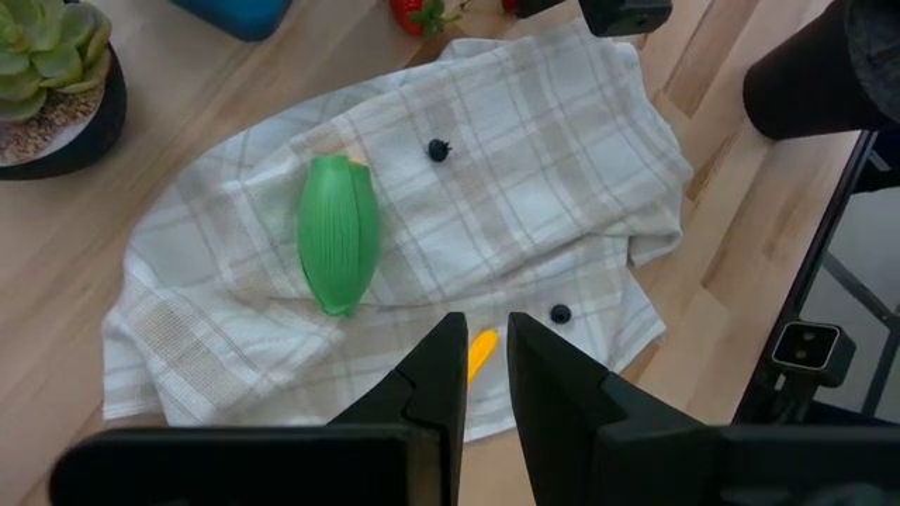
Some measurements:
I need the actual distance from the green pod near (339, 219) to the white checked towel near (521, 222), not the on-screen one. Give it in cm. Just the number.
13.9

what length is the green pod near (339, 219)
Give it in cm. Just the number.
8.9

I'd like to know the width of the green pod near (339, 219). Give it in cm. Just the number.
4.4

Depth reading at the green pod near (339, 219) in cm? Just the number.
24.4

